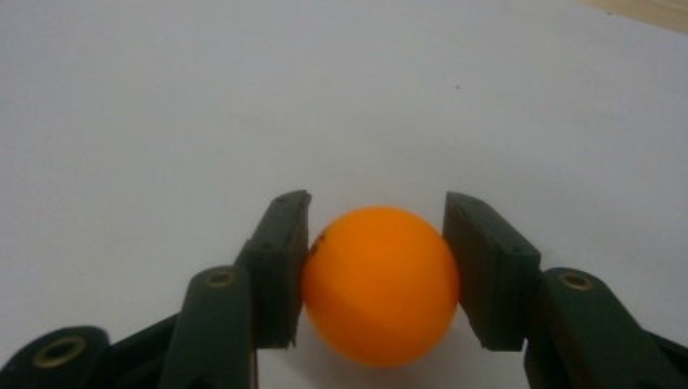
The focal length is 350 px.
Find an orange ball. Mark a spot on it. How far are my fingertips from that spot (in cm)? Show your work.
Where the fingertips would meet: pixel (371, 214), depth ≈ 11.2 cm
Orange ball: pixel (378, 286), depth ≈ 7.5 cm
Ahead = object depth - fingertip depth = 7.5 - 11.2 = -3.7 cm
Right of the fingertips ≈ -0.1 cm
Down from the fingertips ≈ 1.3 cm
Distance = √(ahead² + right² + down²) = √((-3.7)² + (-0.1)² + 1.3²) = 3.9 cm
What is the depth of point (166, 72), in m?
0.195
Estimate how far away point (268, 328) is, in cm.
7.2
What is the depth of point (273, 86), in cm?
18.8
